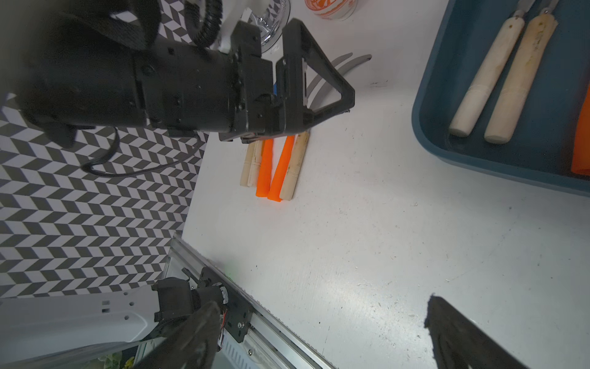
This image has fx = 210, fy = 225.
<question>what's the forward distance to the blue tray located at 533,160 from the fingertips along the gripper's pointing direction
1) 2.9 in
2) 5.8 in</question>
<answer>2</answer>
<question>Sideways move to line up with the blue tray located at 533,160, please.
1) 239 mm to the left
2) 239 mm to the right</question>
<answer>2</answer>
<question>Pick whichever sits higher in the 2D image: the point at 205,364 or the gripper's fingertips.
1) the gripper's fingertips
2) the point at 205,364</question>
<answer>1</answer>
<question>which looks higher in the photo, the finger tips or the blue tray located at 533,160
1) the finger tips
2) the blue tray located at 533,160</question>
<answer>2</answer>
